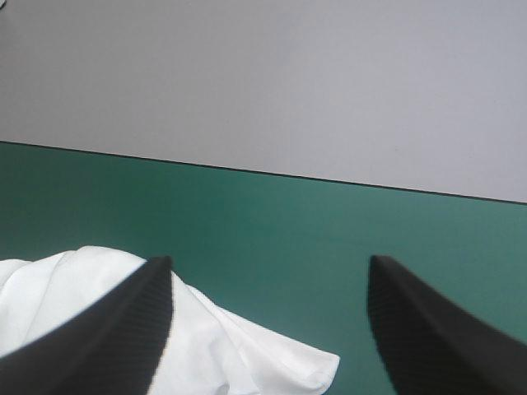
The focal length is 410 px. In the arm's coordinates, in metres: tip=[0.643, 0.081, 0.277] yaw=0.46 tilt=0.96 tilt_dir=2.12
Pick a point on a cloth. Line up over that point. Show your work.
Cloth: pixel (218, 353)
Where the gripper would land: (292, 372)
Offset right in the picture ≈ -0.045 m
Offset up in the picture ≈ 0.010 m
Picture right, in the arm's axes = (cos(yaw), sin(yaw)) = (cos(0.46), sin(0.46)) = (0.896, 0.444)
Picture up, in the arm's axes = (-sin(yaw), cos(yaw)) = (-0.444, 0.896)
Move = offset right × picture right + offset up × picture up = -0.045 × (0.896, 0.444) + 0.010 × (-0.444, 0.896) = (-0.045, -0.011) m
Target = tip + move = (0.643, 0.081) + (-0.045, -0.011) = (0.598, 0.070) m
Length of the move = √((-0.045)² + (-0.011)²) = 0.046 m
Lined up before moving (within 0.02 m)? 0.046 ≥ 0.02, so no
